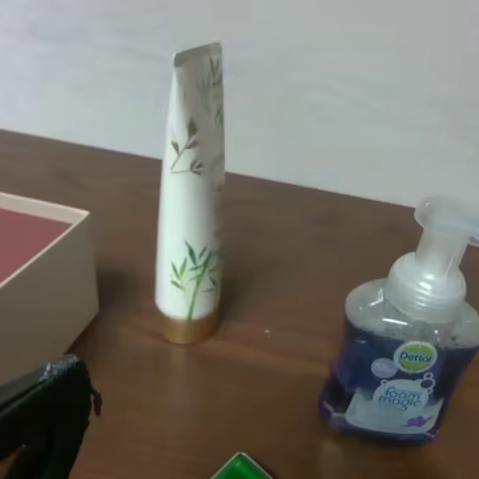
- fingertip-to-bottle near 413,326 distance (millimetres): 152
